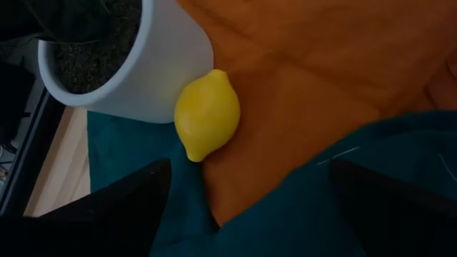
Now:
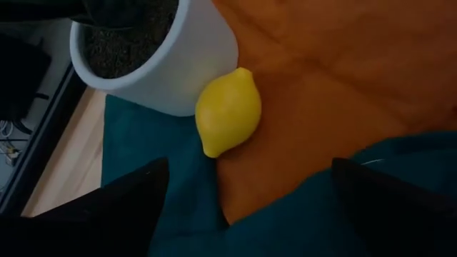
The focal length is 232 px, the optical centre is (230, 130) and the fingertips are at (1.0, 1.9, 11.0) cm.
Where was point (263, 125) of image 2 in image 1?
[243, 125]
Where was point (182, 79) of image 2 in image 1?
[156, 86]
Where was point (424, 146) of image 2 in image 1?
[398, 129]
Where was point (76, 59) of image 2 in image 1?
[46, 77]
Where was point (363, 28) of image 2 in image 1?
[329, 18]
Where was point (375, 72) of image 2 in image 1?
[344, 61]
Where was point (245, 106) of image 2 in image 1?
[223, 106]
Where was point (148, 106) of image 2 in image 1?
[127, 116]
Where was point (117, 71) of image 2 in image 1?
[89, 85]
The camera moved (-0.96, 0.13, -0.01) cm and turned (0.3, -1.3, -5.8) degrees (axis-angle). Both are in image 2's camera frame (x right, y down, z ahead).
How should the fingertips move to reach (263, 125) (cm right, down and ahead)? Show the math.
Match in image 1: (243, 125)
Lens distortion: small
Without the rotation = (243, 125) rotated by (-0.3, 1.3, 5.8) degrees = (249, 128)
Disparity in x = 249 - 263 = -14 px
Pixels from centre = 249 - 230 = 19 px
Depth = (focal length * move right - pixels from centre * move ahead) / disparity = (232 * (-0.96) - 19 * (-0.01)) / (-14) = (-222.72 - (-0.19)) / (-14) = -222.53 / (-14) = 15.9 cm
Right of the camera = (x - centre x) * depth / focal length = (263 - 230) * 15.9 / 232 = 2.3 cm
Down from the camera = (y - centre y) * depth / focal length = (125 - 130) * 15.9 / 232 = -0.3 cm
Offset = (right, down, depth) - fingertips = (2.3, -0.3, 15.9) - (1.0, 1.9, 11.0) = (1.3, -2.2, 4.9) cm
Between the fingers? no
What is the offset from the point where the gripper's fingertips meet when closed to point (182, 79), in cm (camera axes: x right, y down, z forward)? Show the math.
Match in image 1: (156, 86)
Lens distortion: small
Without the rotation = (156, 86) rotated by (-0.3, 1.3, 5.8) degrees = (167, 81)
Disparity in x = 167 - 182 = -15 px
Pixels from centre = 167 - 230 = -63 px
Depth = (focal length * move right - pixels from centre * move ahead) / disparity = (232 * (-0.96) - (-63) * (-0.01)) / (-15) = (-222.72 - 0.63) / (-15) = -223.35 / (-15) = 14.9 cm
Right of the camera = (x - centre x) * depth / focal length = (182 - 230) * 14.9 / 232 = -3.1 cm
Down from the camera = (y - centre y) * depth / focal length = (79 - 130) * 14.9 / 232 = -3.3 cm
Offset = (right, down, depth) - fingertips = (-3.1, -3.3, 14.9) - (1.0, 1.9, 11.0) = (-4.1, -5.2, 3.9) cm
Between the fingers? no
